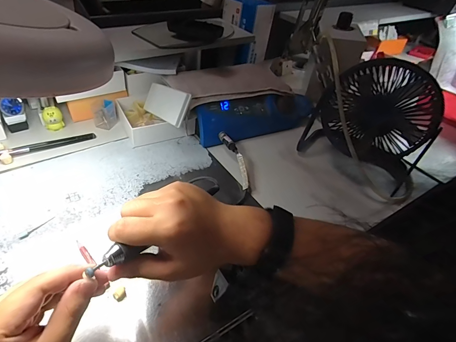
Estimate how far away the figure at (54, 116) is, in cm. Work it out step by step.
Endpoints: (53, 105), (53, 131)
Physical size: about 4.8 cm
Size in pixels = 131 - 105 = 26 px
Focal length: about 290 px
Depth = focal length * physical size / size in pixels = 290 * 4.8 / 26 = 53.5 cm
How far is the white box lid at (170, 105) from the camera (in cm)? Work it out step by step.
Endpoints: (146, 96), (187, 112)
Physical size: about 8.2 cm
Size in pixels = sqrt((187 - 146)^2 + (112 - 96)^2) = 44 px
Depth = focal length * physical size / size in pixels = 290 * 8.2 / 44 = 54.0 cm
